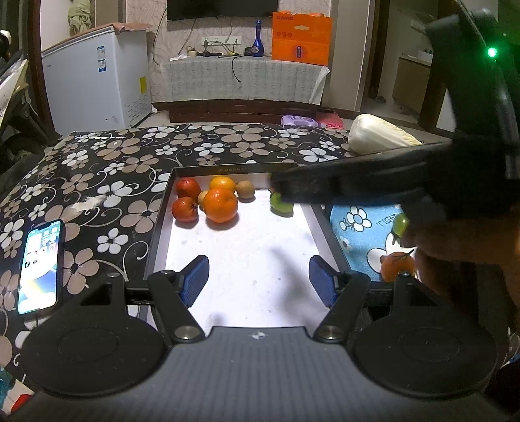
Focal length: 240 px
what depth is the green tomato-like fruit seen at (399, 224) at 26.6 centimeters
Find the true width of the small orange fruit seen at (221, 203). 4.0 centimeters
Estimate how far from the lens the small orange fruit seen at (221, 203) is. 27.1 centimeters
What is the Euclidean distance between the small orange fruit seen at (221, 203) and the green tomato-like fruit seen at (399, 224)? 21.9 centimeters
